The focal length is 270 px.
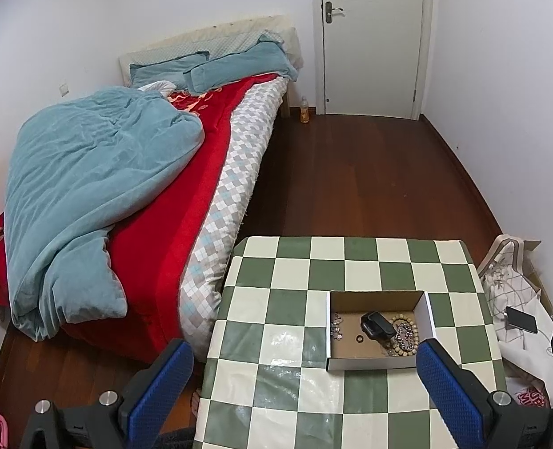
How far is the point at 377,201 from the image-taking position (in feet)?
4.490

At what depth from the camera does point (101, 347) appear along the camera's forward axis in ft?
2.218

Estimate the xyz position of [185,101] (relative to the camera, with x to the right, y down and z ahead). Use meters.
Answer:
(-0.587, -0.791, 1.545)

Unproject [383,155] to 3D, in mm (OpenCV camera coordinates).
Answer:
(706, -483, 1706)

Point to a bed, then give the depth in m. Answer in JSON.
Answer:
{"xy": [132, 190], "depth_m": 0.665}

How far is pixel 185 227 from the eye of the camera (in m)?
0.639

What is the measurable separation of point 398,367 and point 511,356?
53.4 cm

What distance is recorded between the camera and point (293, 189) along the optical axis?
1.503 m

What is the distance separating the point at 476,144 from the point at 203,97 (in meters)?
1.664

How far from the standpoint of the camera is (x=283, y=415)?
35.8 cm

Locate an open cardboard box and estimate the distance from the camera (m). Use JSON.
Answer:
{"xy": [429, 319], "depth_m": 0.379}

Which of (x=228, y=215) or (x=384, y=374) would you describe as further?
(x=228, y=215)

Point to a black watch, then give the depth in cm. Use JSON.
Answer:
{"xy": [375, 324], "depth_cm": 40.9}

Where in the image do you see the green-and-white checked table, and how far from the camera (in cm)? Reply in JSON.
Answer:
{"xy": [301, 426], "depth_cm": 34.1}

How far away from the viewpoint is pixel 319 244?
611 mm

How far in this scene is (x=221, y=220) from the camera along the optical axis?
2.307 ft

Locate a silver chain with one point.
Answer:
(337, 326)

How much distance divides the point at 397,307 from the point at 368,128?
6.263ft

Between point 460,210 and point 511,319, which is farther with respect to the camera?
point 460,210

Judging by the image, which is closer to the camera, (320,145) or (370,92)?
(320,145)

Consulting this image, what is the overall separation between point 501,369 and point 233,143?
1039mm

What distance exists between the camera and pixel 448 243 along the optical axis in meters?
0.569

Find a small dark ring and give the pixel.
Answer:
[360,339]
